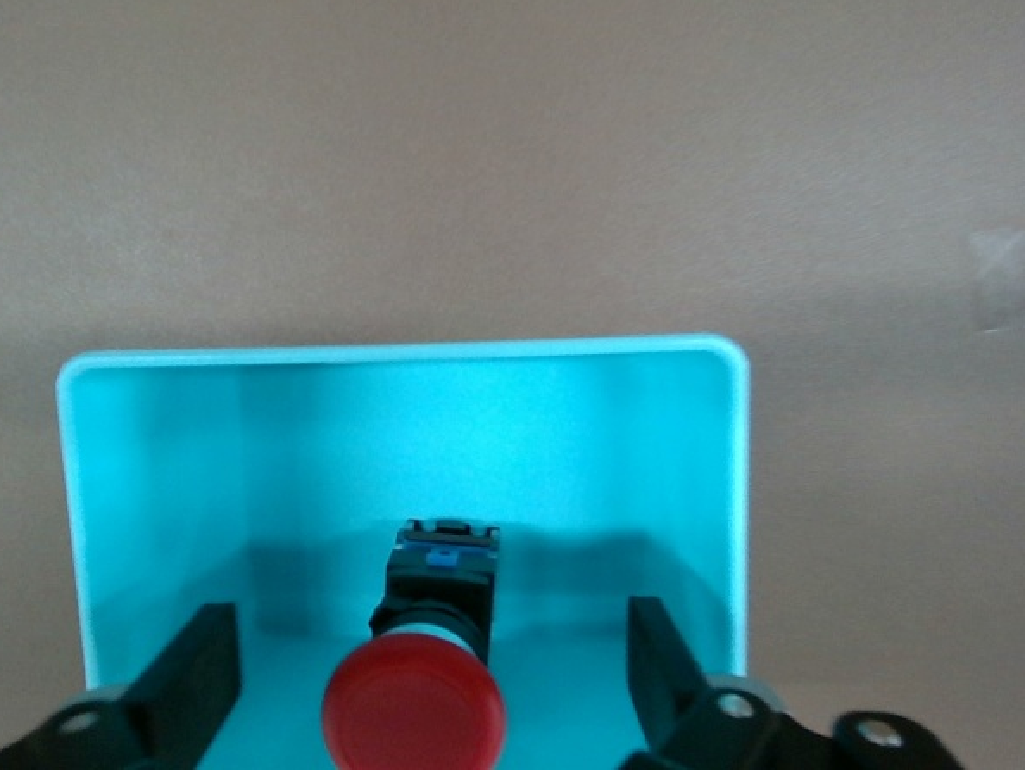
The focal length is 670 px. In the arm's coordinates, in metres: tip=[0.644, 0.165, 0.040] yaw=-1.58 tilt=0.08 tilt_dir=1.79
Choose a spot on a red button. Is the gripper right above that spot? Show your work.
Red button: pixel (413, 708)
Where the gripper would land: (436, 616)
Gap right in the image: about -0.001 m
Gap up in the image: about -0.004 m
Image right, in the arm's axes = (cos(yaw), sin(yaw)) = (cos(-1.58), sin(-1.58)) = (-0.009, -1.000)
Image up, in the arm's axes = (-sin(yaw), cos(yaw)) = (1.000, -0.009)
Move = gap right * image right + gap up * image up = -0.001 * (-0.009, -1.000) + (-0.004) * (1.000, -0.009) = (-0.004, 0.001) m
New position = tip + move = (0.644, 0.165) + (-0.004, 0.001) = (0.640, 0.166) m
Length of the move = sqrt((-0.004)^2 + 0.001^2) = 0.004 m
Lined up (within 0.02 m)? 0.004 < 0.02, so yes
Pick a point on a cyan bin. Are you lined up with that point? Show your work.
Cyan bin: pixel (402, 361)
Where the gripper would land: (436, 616)
Gap right in the image: about -0.016 m
Gap up in the image: about 0.058 m
Image right, in the arm's axes = (cos(yaw), sin(yaw)) = (cos(-1.58), sin(-1.58)) = (-0.009, -1.000)
Image up, in the arm's axes = (-sin(yaw), cos(yaw)) = (1.000, -0.009)
Move = gap right * image right + gap up * image up = -0.016 * (-0.009, -1.000) + 0.058 * (1.000, -0.009) = (0.058, 0.015) m
New position = tip + move = (0.644, 0.165) + (0.058, 0.015) = (0.702, 0.180) m
Length of the move = sqrt(0.058^2 + 0.015^2) = 0.060 m
Lined up (within 0.02 m)? 0.060 >= 0.02, so no
